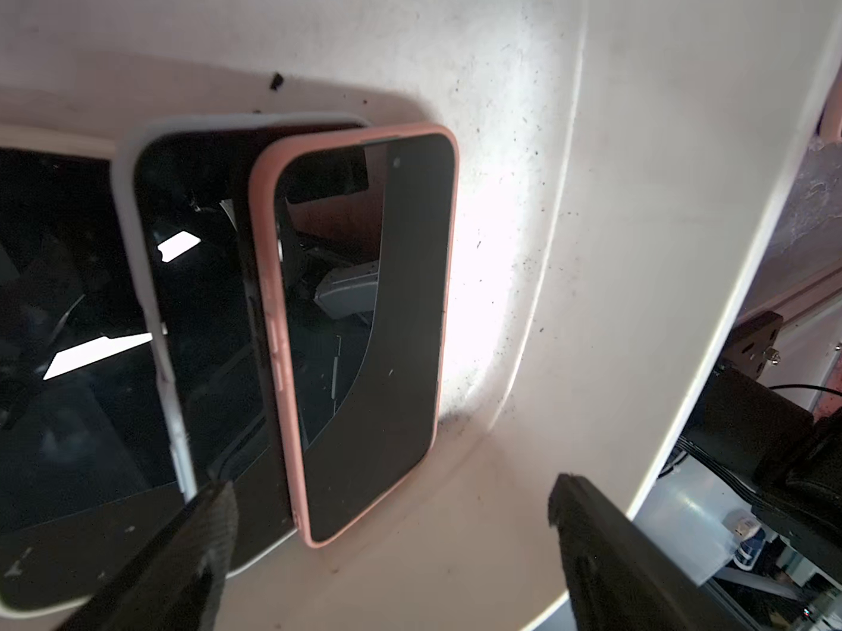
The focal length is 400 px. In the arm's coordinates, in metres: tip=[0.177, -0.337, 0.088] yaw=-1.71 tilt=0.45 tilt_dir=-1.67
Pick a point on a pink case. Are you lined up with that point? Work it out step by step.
Pink case: pixel (367, 320)
Spot straight below the gripper: (335, 374)
Gap right in the picture ≈ 0.013 m
Gap up in the picture ≈ 0.014 m
Picture right, in the arm's axes = (cos(yaw), sin(yaw)) = (cos(-1.71), sin(-1.71)) = (-0.139, -0.990)
Picture up, in the arm's axes = (-sin(yaw), cos(yaw)) = (0.990, -0.139)
Move = gap right × picture right + gap up × picture up = 0.013 × (-0.139, -0.990) + 0.014 × (0.990, -0.139) = (0.012, -0.015) m
New position = tip + move = (0.177, -0.337) + (0.012, -0.015) = (0.189, -0.352) m
Distance to move = √(0.012² + (-0.015)²) = 0.019 m
Lined up (within 0.02 m)? 0.019 < 0.02, so yes
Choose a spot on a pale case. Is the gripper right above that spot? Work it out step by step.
Pale case: pixel (200, 300)
Spot straight below the gripper: (335, 374)
Gap right in the picture ≈ -0.034 m
Gap up in the picture ≈ 0.036 m
Picture right, in the arm's axes = (cos(yaw), sin(yaw)) = (cos(-1.71), sin(-1.71)) = (-0.139, -0.990)
Picture up, in the arm's axes = (-sin(yaw), cos(yaw)) = (0.990, -0.139)
Move = gap right × picture right + gap up × picture up = -0.034 × (-0.139, -0.990) + 0.036 × (0.990, -0.139) = (0.040, 0.029) m
New position = tip + move = (0.177, -0.337) + (0.040, 0.029) = (0.217, -0.308) m
Distance to move = √(0.040² + 0.029²) = 0.049 m
Lined up (within 0.02 m)? 0.049 ≥ 0.02, so no
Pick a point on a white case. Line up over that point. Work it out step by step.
White case: pixel (33, 349)
Spot straight below the gripper: (335, 374)
Gap right in the picture ≈ -0.076 m
Gap up in the picture ≈ 0.025 m
Picture right, in the arm's axes = (cos(yaw), sin(yaw)) = (cos(-1.71), sin(-1.71)) = (-0.139, -0.990)
Picture up, in the arm's axes = (-sin(yaw), cos(yaw)) = (0.990, -0.139)
Move = gap right × picture right + gap up × picture up = -0.076 × (-0.139, -0.990) + 0.025 × (0.990, -0.139) = (0.035, 0.072) m
New position = tip + move = (0.177, -0.337) + (0.035, 0.072) = (0.212, -0.265) m
Distance to move = √(0.035² + 0.072²) = 0.080 m
Lined up before moving (within 0.02 m)? 0.080 ≥ 0.02, so no
